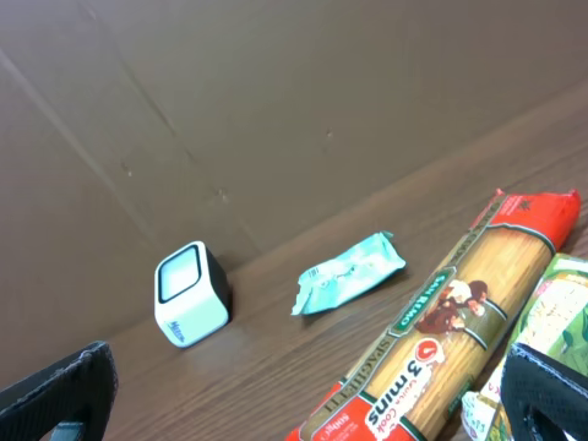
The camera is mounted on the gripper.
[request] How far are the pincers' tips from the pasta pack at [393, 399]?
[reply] 0.19 m
